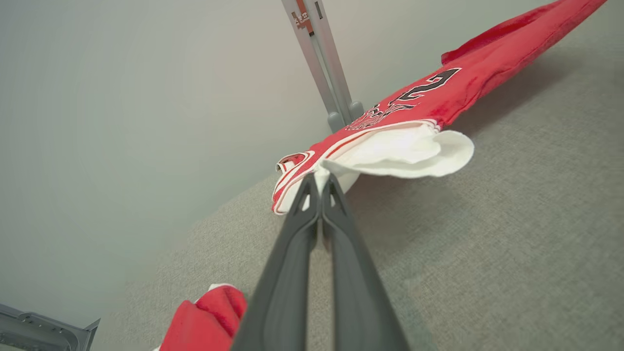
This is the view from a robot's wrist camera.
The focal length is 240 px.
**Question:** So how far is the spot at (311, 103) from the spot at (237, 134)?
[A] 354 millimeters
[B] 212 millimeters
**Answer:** [B]

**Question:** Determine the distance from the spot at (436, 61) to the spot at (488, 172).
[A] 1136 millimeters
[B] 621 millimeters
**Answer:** [B]

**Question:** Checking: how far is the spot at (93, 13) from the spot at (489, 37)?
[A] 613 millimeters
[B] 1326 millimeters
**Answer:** [A]

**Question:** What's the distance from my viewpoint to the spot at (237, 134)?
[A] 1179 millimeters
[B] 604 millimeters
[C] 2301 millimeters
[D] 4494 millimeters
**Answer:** [B]

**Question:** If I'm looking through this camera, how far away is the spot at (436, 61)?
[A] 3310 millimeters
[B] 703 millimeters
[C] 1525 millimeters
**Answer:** [B]

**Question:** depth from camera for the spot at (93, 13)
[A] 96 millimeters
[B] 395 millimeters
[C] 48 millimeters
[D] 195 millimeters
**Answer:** [B]

